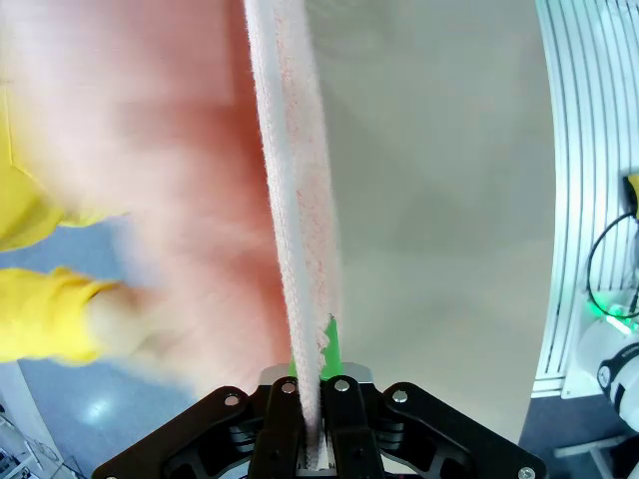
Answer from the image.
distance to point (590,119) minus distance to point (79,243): -124 centimeters.
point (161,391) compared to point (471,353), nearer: Point (471,353).
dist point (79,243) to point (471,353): 202 centimeters.
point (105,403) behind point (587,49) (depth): 154 centimeters.
